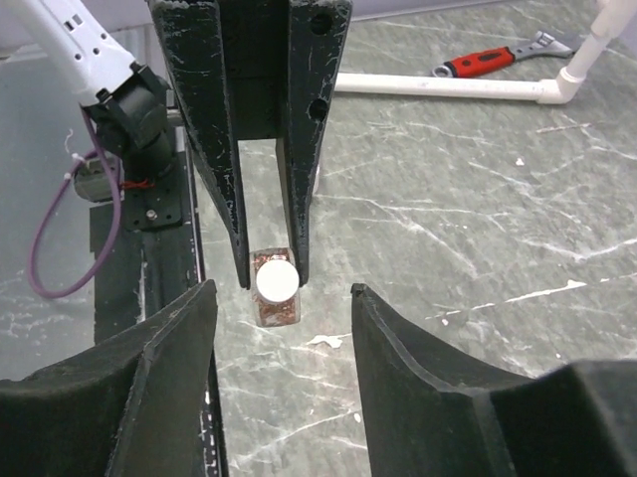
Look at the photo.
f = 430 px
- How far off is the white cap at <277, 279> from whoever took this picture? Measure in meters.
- roughly 0.158 m
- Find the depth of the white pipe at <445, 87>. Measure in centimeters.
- roughly 62.6 cm
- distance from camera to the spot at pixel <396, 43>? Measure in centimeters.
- roughly 70.2 cm
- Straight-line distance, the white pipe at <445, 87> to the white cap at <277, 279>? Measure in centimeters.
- roughly 55.8 cm
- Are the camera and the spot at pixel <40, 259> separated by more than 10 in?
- yes
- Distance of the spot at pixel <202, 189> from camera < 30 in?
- yes
